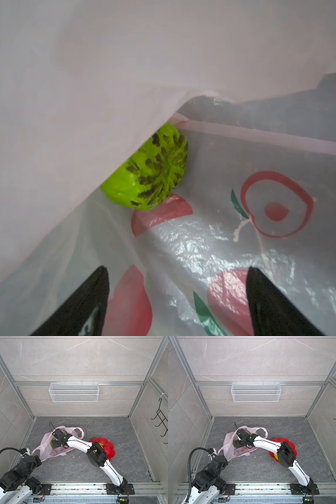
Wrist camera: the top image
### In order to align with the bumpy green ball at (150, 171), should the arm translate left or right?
Confirmed: left.

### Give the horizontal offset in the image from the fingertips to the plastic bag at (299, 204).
Roughly 9.2 centimeters to the right.

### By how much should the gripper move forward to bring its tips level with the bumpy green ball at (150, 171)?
About 5.4 centimeters.

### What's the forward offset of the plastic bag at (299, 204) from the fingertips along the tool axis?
The plastic bag at (299, 204) is 5.2 centimeters ahead.

